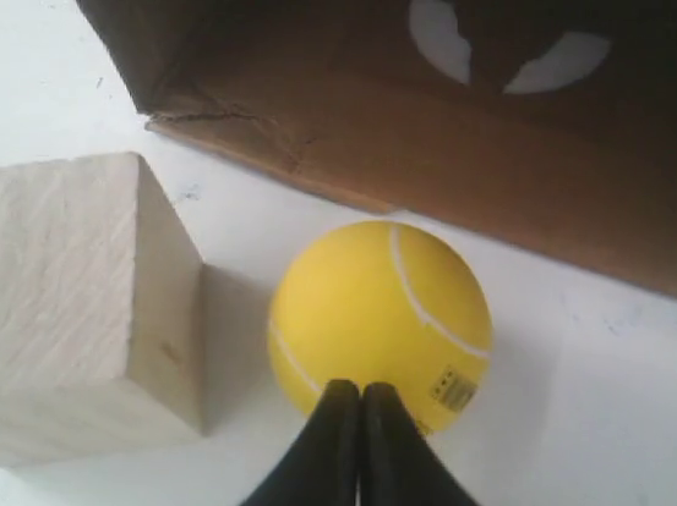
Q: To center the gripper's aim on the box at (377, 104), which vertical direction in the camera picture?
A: Up
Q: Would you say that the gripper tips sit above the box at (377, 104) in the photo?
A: No
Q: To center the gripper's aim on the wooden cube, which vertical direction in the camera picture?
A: Up
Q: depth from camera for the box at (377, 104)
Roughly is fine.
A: 24 centimetres
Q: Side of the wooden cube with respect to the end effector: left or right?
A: Left
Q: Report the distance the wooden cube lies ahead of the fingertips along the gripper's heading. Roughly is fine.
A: 3 centimetres
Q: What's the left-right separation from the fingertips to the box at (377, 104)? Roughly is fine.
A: Right 1 centimetre
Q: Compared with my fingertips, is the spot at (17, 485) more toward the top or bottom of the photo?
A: Bottom
